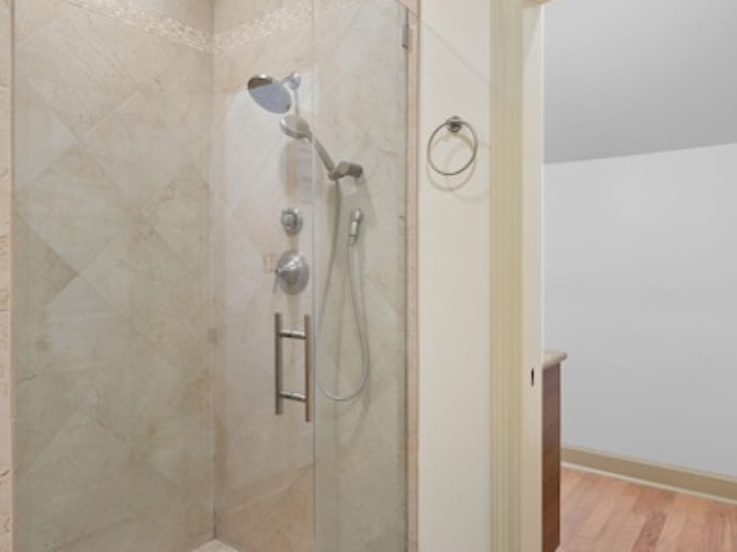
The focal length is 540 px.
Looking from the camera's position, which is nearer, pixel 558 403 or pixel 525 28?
pixel 525 28

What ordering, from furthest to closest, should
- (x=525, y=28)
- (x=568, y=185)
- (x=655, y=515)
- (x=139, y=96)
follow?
(x=568, y=185) > (x=655, y=515) > (x=525, y=28) > (x=139, y=96)

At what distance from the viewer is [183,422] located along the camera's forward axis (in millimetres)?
1506

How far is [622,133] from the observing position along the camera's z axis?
119 inches

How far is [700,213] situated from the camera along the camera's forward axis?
9.93 ft

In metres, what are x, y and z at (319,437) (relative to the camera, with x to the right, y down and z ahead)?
(-0.15, 0.49, 1.66)

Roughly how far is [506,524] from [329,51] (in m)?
1.46

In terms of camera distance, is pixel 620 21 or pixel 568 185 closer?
pixel 620 21

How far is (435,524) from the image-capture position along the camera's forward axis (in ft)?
5.70

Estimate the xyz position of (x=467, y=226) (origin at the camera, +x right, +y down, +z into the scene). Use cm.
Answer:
(29, -15, 163)

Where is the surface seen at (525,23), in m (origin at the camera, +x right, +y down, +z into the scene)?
(0.44, -0.72, 1.53)

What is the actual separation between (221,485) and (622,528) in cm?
207

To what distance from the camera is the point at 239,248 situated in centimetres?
150

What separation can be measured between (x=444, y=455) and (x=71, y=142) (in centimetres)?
134

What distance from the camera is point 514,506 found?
5.20 ft

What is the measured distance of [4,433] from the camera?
2.63ft

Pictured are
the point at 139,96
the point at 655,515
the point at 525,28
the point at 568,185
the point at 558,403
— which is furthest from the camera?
the point at 568,185

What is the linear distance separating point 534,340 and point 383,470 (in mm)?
638

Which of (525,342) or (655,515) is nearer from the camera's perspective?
(525,342)

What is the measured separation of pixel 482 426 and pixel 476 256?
50cm

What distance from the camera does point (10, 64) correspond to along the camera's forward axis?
798mm

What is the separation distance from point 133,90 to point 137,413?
32.0 inches

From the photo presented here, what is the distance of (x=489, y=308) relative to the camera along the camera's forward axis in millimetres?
1593
